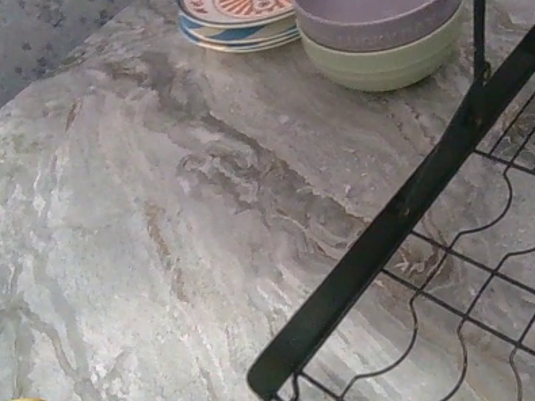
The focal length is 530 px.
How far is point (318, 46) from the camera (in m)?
0.461
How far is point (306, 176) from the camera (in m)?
0.472
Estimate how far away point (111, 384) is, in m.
0.396
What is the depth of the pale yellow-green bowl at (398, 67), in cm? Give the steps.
Actual size ~ 12.8 cm
Edges: (316, 66), (457, 43)
Size in pixels = sqrt((457 - 316)**2 + (66 - 43)**2) = 143 px
Depth = focal length * actual size / size in pixels = 530 * 12.8 / 143 = 47.4 cm
